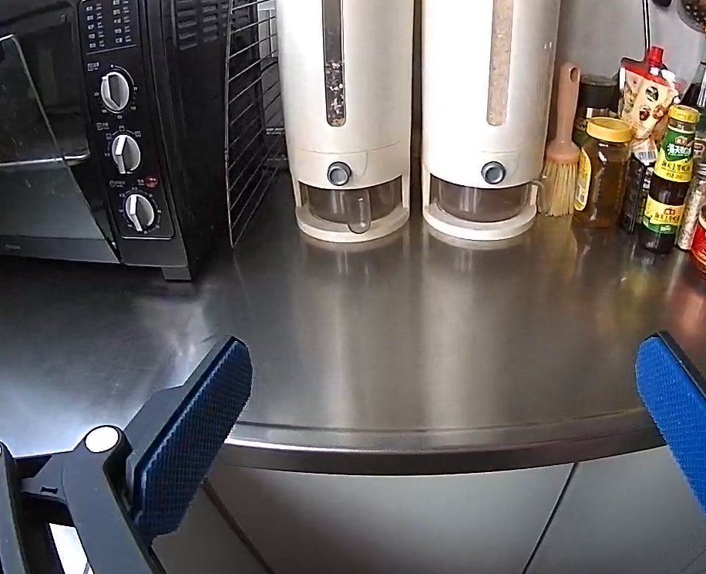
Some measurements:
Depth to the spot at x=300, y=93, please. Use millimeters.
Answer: 483 mm
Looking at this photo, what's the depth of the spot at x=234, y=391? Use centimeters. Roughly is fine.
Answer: 11 cm
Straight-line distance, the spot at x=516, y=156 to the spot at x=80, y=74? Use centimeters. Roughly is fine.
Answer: 48 cm
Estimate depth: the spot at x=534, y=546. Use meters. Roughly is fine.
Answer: 0.51 m
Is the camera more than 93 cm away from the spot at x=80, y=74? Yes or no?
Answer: no
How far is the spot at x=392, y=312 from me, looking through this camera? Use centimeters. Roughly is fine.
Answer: 47 cm
